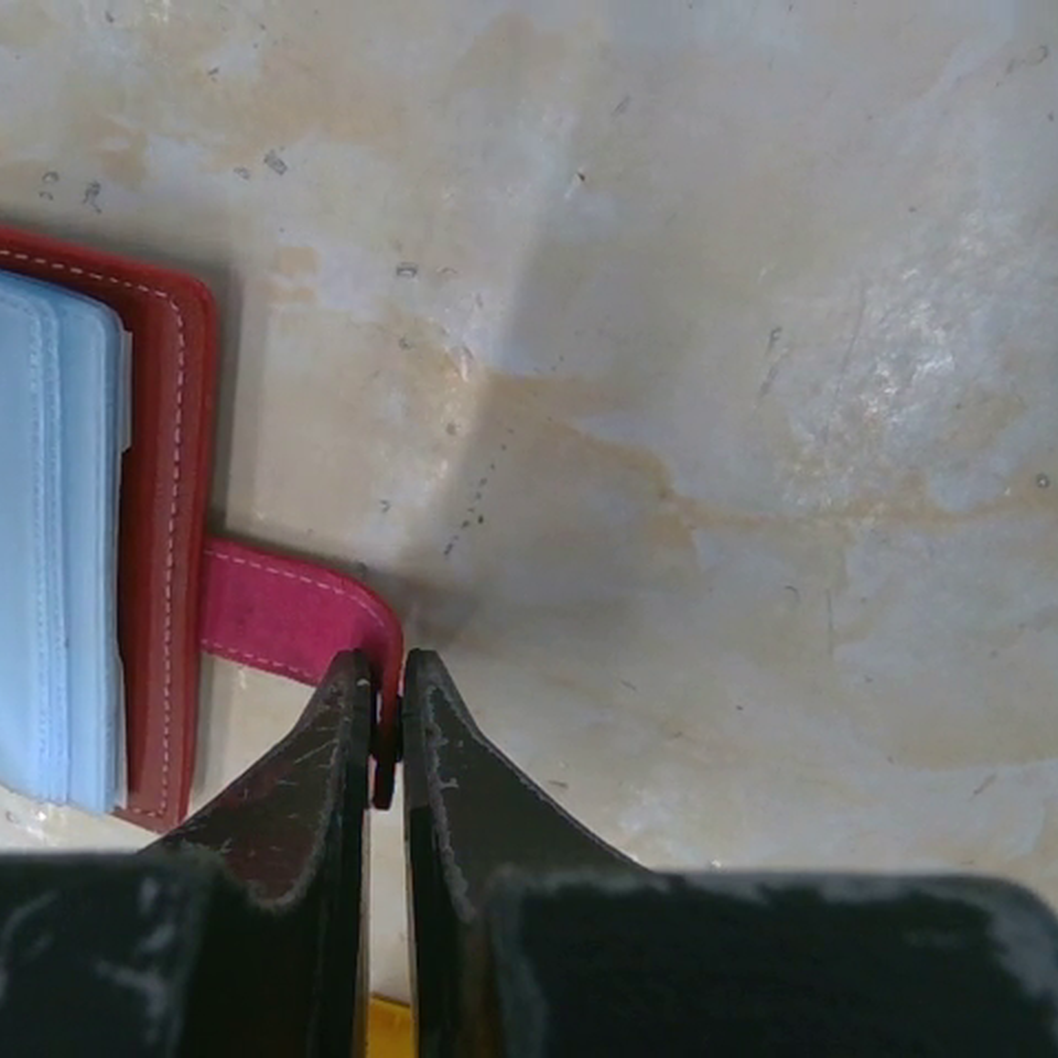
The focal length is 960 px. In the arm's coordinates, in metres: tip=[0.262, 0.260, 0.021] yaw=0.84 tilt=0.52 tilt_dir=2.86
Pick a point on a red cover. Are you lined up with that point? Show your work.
Red cover: at (272, 611)
Spot straight below the gripper: (405, 645)
Error right in the picture: about -0.021 m
Error up in the picture: about 0.005 m
Picture right, in the arm's axes = (cos(yaw), sin(yaw)) = (cos(0.84), sin(0.84)) = (0.667, 0.745)
Picture up, in the arm's axes = (-sin(yaw), cos(yaw)) = (-0.745, 0.667)
Move = error right * picture right + error up * picture up = -0.021 * (0.667, 0.745) + 0.005 * (-0.745, 0.667) = (-0.018, -0.012) m
Target = tip + move = (0.262, 0.260) + (-0.018, -0.012) = (0.244, 0.248) m
Distance to move = sqrt((-0.018)^2 + (-0.012)^2) = 0.022 m
Lined up (within 0.02 m)? 0.022 >= 0.02, so no
